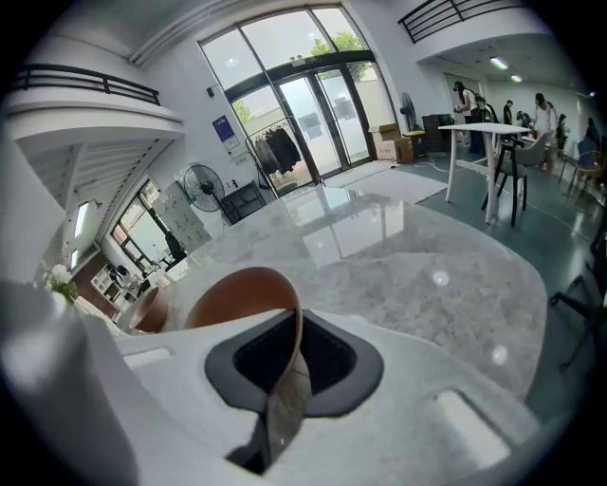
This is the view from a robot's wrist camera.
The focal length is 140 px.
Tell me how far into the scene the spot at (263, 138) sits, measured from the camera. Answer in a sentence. Its depth is about 2.32m.
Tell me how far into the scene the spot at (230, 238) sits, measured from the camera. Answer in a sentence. Its depth is about 0.42m.
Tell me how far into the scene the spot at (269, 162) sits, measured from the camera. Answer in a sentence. Its depth is about 2.56m.
